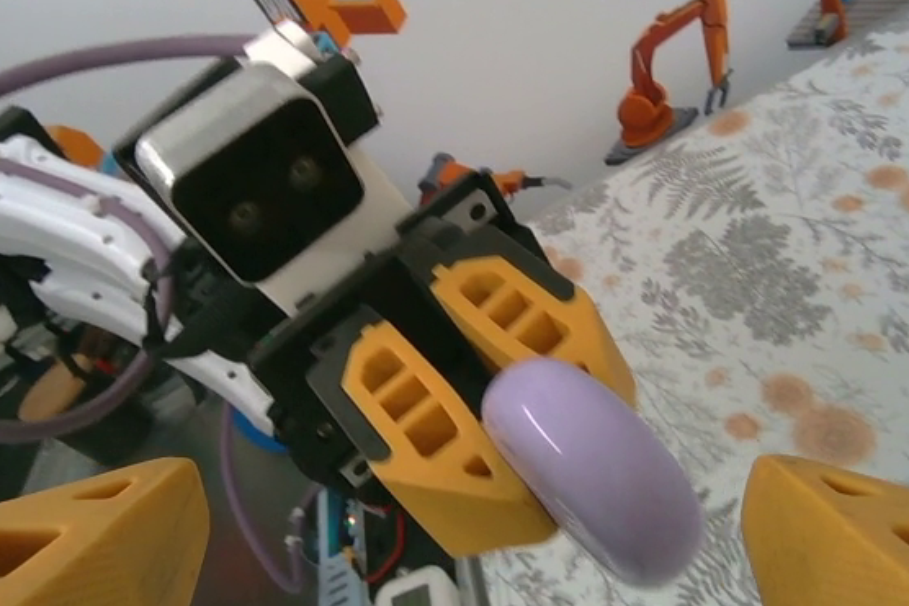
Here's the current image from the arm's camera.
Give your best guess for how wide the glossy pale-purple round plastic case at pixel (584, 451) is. 2.5 centimetres.
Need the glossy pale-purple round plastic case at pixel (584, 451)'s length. 4.8 centimetres.
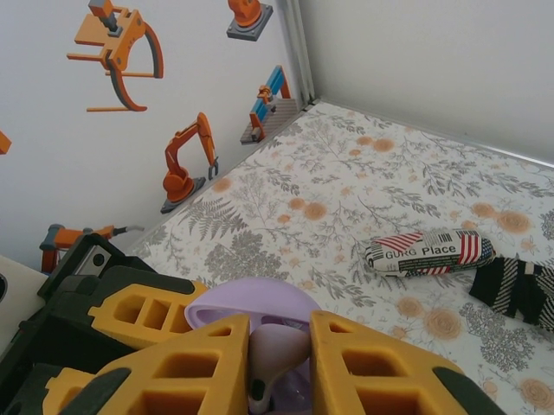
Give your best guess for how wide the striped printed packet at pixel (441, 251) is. 6.1 centimetres.
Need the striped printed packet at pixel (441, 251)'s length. 16.2 centimetres.
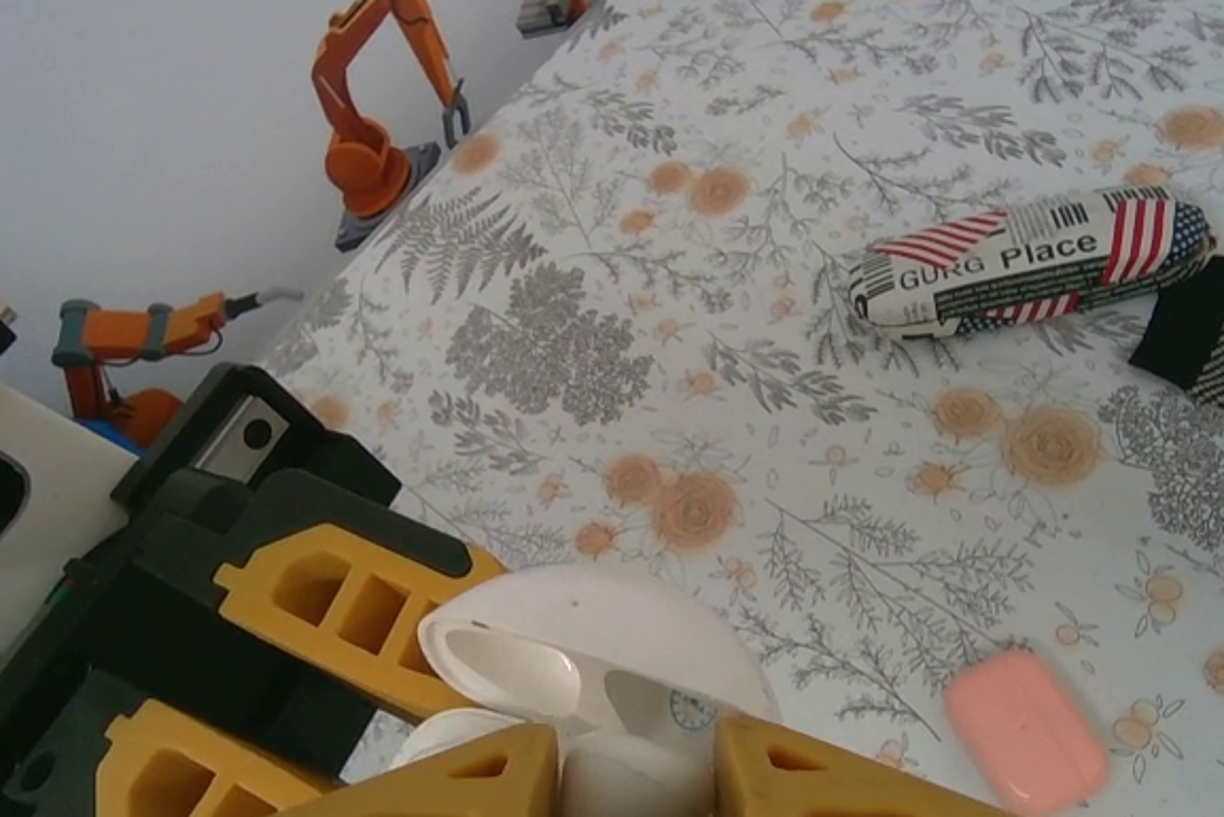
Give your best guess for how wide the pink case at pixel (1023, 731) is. 4.3 centimetres.
